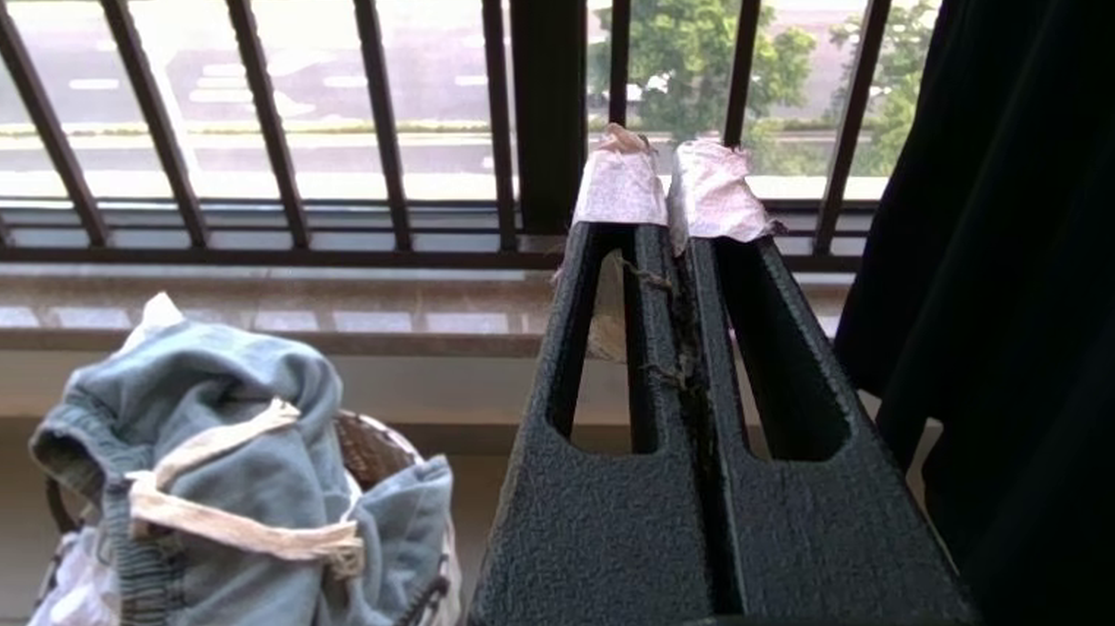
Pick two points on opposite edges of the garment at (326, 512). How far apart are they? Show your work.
True size ≈ 29.4 cm
Endpoints: (100, 509), (449, 514)
Apparent size = sqrt((449 - 100)^2 + (514 - 509)^2) = 349 px
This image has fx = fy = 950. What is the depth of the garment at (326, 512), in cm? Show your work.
Distance from the camera = focal length * true size / apparent size = 950 * 29.4 / 349 = 80.0 cm
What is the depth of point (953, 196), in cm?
57.2
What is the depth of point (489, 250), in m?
1.175
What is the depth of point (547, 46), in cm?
100.7
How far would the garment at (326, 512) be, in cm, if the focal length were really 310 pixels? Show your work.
Distance from the camera = focal length * true size / apparent size = 310 * 29.4 / 349 = 26.1 cm
